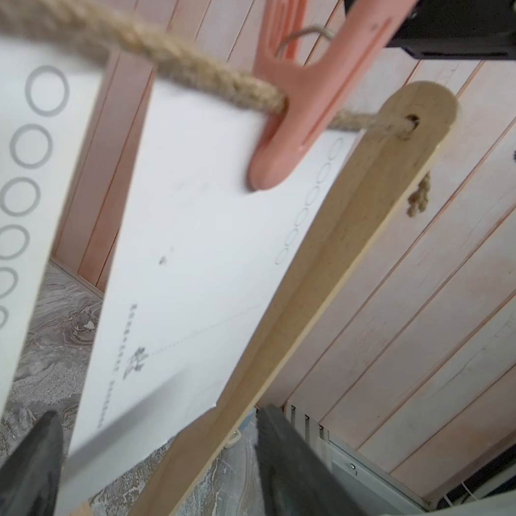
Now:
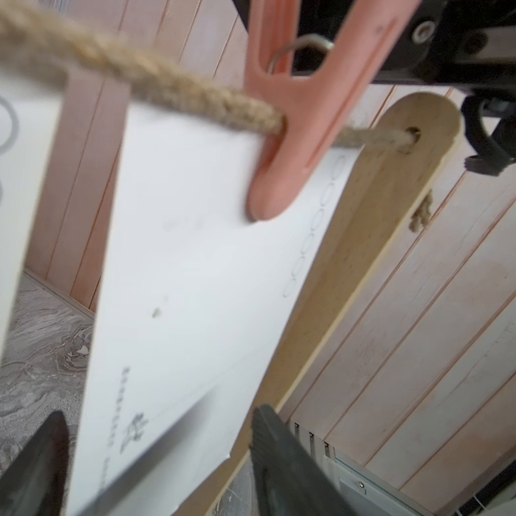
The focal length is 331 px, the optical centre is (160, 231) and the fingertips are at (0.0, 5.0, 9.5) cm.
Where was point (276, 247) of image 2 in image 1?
[271, 217]
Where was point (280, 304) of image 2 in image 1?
[272, 270]
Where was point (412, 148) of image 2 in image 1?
[410, 134]
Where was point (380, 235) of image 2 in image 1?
[375, 216]
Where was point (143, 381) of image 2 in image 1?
[146, 320]
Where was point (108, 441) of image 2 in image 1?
[114, 366]
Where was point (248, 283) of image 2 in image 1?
[248, 250]
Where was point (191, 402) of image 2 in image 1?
[186, 345]
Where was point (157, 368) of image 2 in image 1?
[160, 310]
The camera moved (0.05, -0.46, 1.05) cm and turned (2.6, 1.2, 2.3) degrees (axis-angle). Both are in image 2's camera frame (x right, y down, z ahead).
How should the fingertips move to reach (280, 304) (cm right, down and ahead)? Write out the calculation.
Match in image 1: (272, 270)
Lens distortion: small, but non-square pixels can throw off triangulation
Estimated depth ≈ 11.6 cm
Right of the camera ≈ 4.2 cm
Down from the camera ≈ 2.4 cm
From the fingertips = (right, down, depth) - fingertips = (4.2, 2.4, 11.6) - (0.0, 5.0, 9.5) = (4.2, -2.6, 2.1) cm
If I closed now, would that point be between the fingertips? no
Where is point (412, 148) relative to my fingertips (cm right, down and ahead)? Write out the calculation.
Match in image 1: (410, 134)
Lens distortion: small
Corrected for the turn = (410, 134) rotated by (-2.6, -1.2, -2.3) degrees = (393, 142)
Disparity in x = 393 - 412 = -19 px
Pixels from centre = 393 - 160 = 233 px
Depth = (focal length × move right - pixels from centre × move ahead) / disparity = (331 × 0.05 - 233 × 1.05) / (-19) = (16.55 - 244.65) / (-19) = -228.1 / (-19) = 12.0 cm
Right of the camera = (x - centre x) × depth / focal length = (412 - 160) × 12.0 / 331 = 9.1 cm
Down from the camera = (y - centre y) × depth / focal length = (148 - 231) × 12.0 / 331 = -3.0 cm
From the fingertips = (right, down, depth) - fingertips = (9.1, -3.0, 12.0) - (0.0, 5.0, 9.5) = (9.1, -8.0, 2.5) cm
If I closed now, would that point be between the fingertips? no
